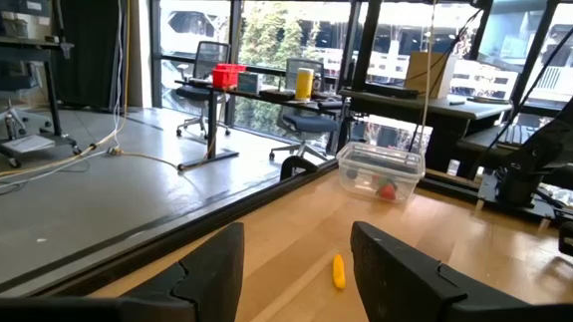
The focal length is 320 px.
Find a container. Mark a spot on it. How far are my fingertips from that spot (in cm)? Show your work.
Where the fingertips would meet: at (300, 239), depth ≈ 11.0 cm
Container: at (381, 170), depth ≈ 60.3 cm
Forward = object depth − fingertip depth = 60.3 − 11.0 = 49.3 cm
Right of the fingertips ≈ 19.8 cm
Down from the fingertips ≈ -4.2 cm
Distance = √(forward² + right² + down²) = √(49.3² + 19.8² + (-4.2)²) = 53.3 cm
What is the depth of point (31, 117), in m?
3.51
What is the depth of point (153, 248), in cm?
38.7
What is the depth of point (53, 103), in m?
3.06
